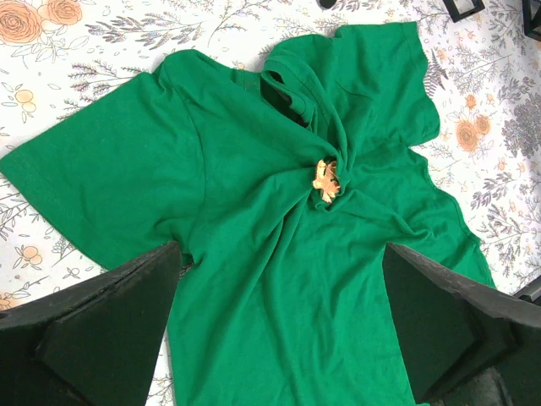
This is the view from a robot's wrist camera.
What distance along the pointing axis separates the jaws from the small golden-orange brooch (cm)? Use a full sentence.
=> For the fingertips to be even with the small golden-orange brooch, the arm must advance 17.9 cm.
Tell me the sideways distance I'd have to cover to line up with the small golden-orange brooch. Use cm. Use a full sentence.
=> The lateral shift required before the jaws line up with the small golden-orange brooch is 4.3 cm right.
